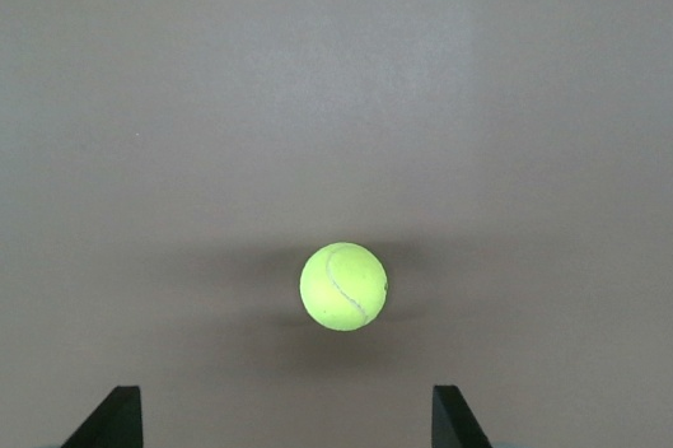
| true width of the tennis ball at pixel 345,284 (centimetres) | 6.4 |
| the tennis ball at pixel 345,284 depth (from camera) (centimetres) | 34.8 |
